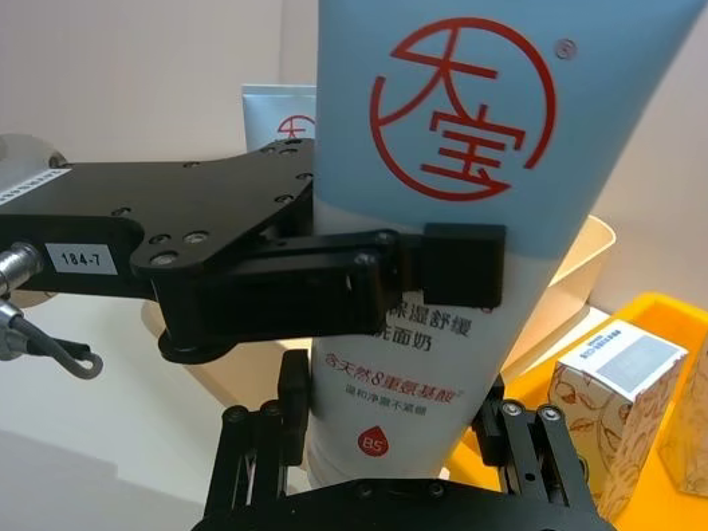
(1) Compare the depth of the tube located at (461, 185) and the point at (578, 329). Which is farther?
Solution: the point at (578, 329)
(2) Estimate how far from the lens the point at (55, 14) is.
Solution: 53.4 centimeters
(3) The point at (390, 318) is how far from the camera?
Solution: 13.1 centimeters
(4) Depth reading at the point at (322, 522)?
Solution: 11.3 centimeters
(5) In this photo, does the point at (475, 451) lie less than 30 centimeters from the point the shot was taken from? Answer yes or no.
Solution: yes
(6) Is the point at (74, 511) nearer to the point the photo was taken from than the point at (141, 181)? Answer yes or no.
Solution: no
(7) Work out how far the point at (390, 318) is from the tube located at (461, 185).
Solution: 3.9 centimeters
